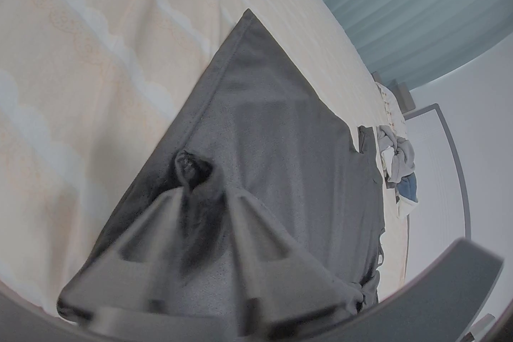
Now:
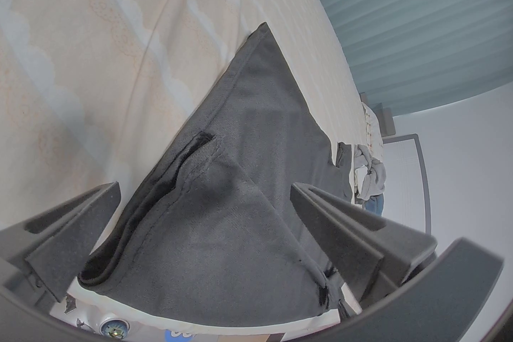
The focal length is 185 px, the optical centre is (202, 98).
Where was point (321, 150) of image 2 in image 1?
[340, 137]
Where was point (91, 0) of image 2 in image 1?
[53, 16]
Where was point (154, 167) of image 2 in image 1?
[133, 181]
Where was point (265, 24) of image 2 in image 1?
[248, 11]
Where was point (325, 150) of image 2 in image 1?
[344, 137]
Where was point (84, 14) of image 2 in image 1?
[46, 30]
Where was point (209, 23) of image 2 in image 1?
[185, 19]
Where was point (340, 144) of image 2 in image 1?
[360, 128]
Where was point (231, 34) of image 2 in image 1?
[213, 28]
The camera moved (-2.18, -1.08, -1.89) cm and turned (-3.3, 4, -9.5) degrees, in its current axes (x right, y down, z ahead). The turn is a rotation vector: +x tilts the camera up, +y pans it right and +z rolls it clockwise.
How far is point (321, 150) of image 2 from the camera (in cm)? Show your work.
In image 1: (340, 137)
Lens distortion: too large to triangulate
Estimated depth ~ 28.4 cm
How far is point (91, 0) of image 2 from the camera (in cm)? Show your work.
In image 1: (53, 16)
Lens distortion: too large to triangulate
Estimated depth ~ 10.9 cm
